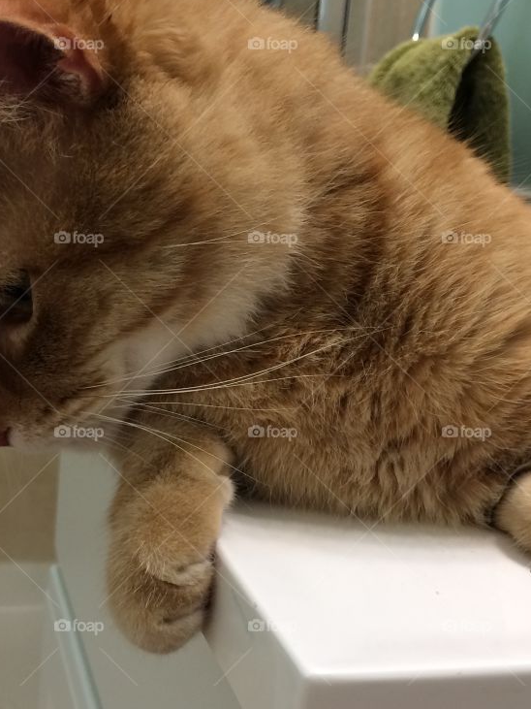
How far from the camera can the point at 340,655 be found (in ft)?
1.09

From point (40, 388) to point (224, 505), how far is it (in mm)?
166

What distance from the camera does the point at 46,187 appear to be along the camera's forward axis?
0.56 metres

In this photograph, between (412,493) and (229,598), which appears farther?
(412,493)

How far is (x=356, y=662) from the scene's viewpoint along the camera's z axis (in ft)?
1.07

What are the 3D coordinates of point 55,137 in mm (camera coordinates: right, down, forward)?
(-128, -132, 563)

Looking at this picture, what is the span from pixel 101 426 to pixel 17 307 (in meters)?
0.09

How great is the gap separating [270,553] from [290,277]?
191mm

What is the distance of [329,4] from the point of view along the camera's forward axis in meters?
1.45

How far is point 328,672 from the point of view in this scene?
32cm

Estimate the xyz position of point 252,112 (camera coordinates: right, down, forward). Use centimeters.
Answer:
(-1, -16, 60)

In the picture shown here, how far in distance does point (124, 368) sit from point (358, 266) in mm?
162

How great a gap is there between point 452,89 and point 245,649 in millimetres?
719

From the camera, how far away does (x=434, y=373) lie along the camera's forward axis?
1.72 feet

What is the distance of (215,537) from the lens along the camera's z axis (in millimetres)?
462

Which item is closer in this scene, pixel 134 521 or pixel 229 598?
pixel 229 598

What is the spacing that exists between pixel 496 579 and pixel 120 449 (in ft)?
0.86

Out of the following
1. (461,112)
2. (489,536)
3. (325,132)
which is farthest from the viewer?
(461,112)

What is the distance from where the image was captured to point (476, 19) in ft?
3.91

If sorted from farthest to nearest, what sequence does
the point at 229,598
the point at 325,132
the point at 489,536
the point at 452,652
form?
the point at 325,132
the point at 489,536
the point at 229,598
the point at 452,652

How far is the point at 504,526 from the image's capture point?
19.6 inches

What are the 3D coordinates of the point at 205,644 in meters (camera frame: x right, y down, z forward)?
(-0.03, 0.14, 0.46)
